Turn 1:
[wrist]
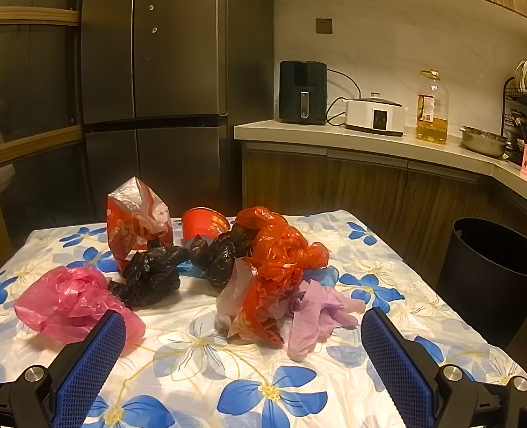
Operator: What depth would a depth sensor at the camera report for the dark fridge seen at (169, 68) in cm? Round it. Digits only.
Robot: 88
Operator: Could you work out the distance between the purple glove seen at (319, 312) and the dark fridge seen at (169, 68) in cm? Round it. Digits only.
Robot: 93
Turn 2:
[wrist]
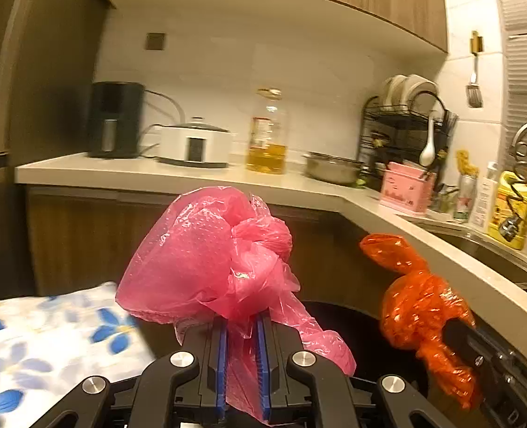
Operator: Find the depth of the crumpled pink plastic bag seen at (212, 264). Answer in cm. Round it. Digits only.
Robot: 10
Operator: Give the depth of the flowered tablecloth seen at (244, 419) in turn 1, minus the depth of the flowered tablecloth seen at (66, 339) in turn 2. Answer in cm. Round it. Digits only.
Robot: -10
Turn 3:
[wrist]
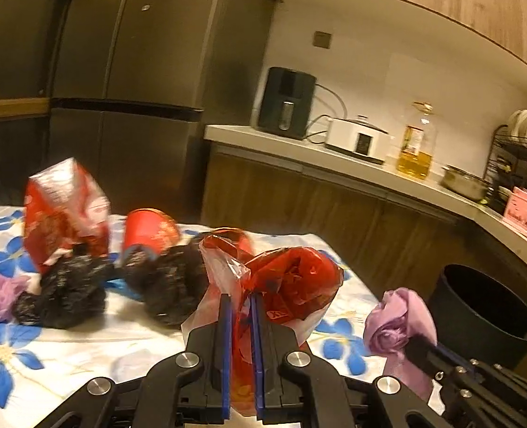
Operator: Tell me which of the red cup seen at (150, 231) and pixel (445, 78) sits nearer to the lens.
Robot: red cup seen at (150, 231)
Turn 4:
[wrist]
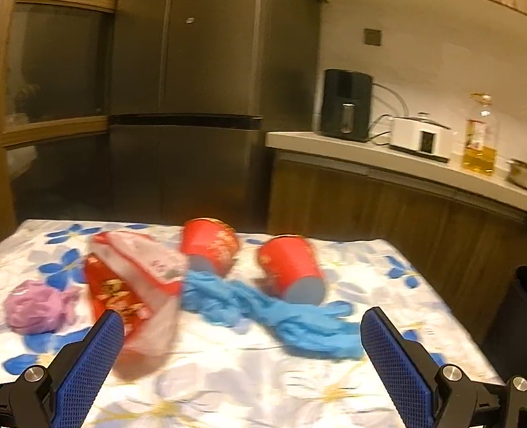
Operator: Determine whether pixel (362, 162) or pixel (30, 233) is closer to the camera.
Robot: pixel (30, 233)
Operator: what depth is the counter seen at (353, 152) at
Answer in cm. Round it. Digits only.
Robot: 84
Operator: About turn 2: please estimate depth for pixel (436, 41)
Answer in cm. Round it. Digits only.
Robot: 95
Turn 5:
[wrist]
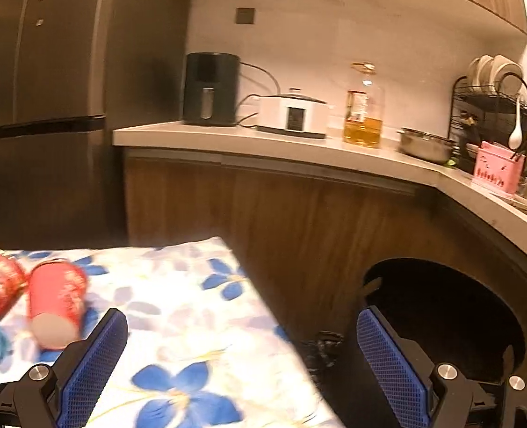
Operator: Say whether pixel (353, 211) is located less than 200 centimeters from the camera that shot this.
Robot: yes
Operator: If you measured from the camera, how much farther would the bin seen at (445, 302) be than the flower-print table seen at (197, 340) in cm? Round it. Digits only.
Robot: 6
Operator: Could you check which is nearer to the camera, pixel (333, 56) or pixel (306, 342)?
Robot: pixel (306, 342)
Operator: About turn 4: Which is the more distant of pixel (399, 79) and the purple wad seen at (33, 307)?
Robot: pixel (399, 79)
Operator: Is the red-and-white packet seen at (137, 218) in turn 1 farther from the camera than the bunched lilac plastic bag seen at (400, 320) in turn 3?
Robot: yes
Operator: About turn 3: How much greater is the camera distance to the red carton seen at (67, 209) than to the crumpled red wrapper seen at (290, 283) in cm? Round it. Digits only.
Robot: 11
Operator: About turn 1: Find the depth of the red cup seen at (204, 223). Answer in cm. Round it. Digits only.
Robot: 44
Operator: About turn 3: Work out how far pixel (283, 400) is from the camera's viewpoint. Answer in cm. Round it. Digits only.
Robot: 6
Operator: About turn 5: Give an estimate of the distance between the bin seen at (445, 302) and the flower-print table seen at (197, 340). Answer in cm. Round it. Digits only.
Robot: 34
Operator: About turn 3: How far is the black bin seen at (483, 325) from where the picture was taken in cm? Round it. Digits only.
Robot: 27
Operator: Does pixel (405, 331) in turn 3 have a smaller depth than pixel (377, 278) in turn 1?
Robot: yes
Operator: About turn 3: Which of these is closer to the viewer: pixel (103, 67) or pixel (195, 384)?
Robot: pixel (195, 384)
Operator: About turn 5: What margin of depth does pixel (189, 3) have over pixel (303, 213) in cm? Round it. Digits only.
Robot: 25
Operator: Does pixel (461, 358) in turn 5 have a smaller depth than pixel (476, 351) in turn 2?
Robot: no
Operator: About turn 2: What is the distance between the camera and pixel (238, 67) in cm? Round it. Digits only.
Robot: 119
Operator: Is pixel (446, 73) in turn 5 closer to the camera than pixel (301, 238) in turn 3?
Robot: no
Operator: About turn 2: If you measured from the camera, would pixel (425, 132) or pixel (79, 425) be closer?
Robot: pixel (79, 425)
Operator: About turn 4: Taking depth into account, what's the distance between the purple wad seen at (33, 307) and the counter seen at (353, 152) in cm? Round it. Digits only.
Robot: 85
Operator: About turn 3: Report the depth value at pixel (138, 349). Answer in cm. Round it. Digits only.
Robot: 22
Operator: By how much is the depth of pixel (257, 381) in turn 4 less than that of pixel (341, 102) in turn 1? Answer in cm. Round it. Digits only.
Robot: 104
